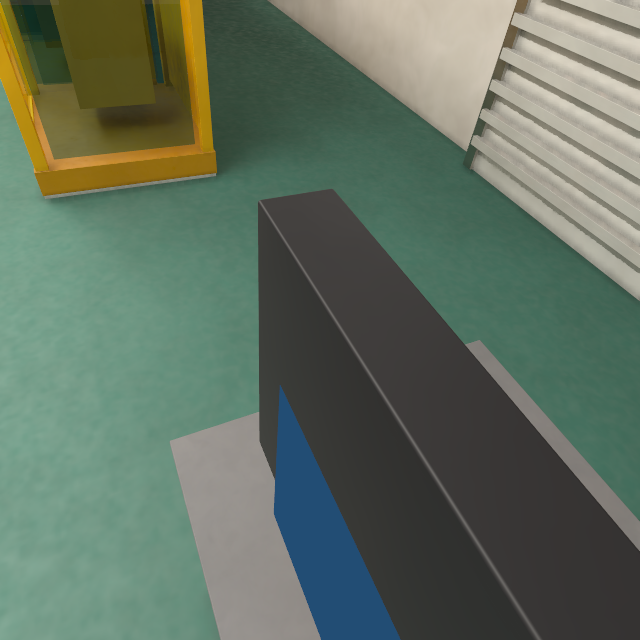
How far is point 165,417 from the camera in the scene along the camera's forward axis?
1445mm

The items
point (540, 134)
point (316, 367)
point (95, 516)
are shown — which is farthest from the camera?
point (540, 134)

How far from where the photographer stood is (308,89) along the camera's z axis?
3450mm

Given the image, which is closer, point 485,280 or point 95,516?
point 95,516

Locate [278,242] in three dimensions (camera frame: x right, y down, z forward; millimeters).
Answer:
(-23, -42, 254)

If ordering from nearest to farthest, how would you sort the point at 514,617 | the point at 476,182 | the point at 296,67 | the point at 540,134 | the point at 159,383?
the point at 514,617, the point at 159,383, the point at 540,134, the point at 476,182, the point at 296,67

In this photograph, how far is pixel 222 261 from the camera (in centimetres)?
199.0

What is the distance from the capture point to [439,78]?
9.896 feet

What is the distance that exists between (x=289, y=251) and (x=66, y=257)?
6.504ft

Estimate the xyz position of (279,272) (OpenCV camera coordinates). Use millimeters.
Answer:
(-23, -27, 266)

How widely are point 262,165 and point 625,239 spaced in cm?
182.9

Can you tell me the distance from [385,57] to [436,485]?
12.864 ft

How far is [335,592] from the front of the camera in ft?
1.08

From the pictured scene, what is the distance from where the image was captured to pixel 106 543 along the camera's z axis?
3.873ft

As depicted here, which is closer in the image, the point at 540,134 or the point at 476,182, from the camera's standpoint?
the point at 540,134

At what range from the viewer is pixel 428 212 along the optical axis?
2.41 m

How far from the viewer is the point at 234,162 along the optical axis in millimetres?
2593

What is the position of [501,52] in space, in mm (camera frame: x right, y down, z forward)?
(918, -1353, 2343)

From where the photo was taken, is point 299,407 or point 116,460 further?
point 116,460

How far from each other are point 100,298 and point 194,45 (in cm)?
117.0

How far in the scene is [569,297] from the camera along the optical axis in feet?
6.67

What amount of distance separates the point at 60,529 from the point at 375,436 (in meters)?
1.31

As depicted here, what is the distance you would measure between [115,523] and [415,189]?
2.13 metres
